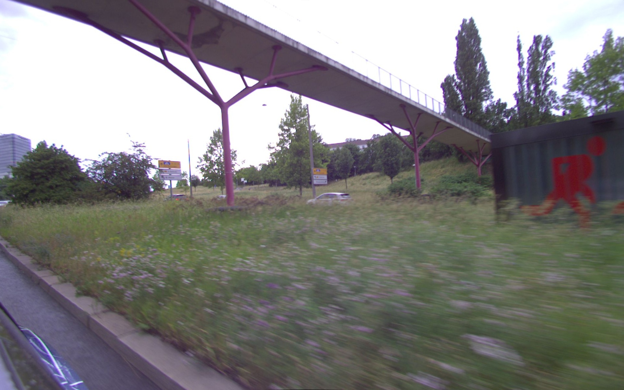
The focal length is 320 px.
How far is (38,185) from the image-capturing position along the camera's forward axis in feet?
77.9

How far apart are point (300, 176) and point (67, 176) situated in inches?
948

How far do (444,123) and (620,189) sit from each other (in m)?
24.2

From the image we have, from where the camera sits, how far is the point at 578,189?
24.2ft

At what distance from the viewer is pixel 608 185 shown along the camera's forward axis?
704cm

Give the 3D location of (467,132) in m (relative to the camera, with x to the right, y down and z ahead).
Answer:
(16.77, -6.22, 33.89)

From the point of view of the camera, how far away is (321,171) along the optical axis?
35.7m

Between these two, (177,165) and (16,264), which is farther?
(177,165)

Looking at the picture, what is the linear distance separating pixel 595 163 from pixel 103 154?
30536 mm

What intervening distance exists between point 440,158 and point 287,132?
41.0 meters

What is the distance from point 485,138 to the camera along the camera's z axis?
128 feet

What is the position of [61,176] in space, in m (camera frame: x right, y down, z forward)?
(-17.78, -1.24, 23.50)

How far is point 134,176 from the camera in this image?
26.6 m

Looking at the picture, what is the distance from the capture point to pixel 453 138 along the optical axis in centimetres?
3633

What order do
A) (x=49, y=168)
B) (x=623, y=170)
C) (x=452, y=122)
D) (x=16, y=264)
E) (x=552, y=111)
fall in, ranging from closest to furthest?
(x=623, y=170) < (x=16, y=264) < (x=49, y=168) < (x=452, y=122) < (x=552, y=111)

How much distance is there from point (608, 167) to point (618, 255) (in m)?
4.81

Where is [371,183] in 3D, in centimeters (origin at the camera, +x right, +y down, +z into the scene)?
(1188, -186, 5962)

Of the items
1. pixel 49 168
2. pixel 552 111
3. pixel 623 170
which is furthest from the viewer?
pixel 552 111

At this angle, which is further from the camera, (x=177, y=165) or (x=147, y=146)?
(x=177, y=165)

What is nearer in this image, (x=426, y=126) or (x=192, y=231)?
(x=192, y=231)

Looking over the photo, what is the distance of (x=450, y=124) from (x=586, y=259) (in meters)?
29.5

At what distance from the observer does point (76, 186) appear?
24.5 meters

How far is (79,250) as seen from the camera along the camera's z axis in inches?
286
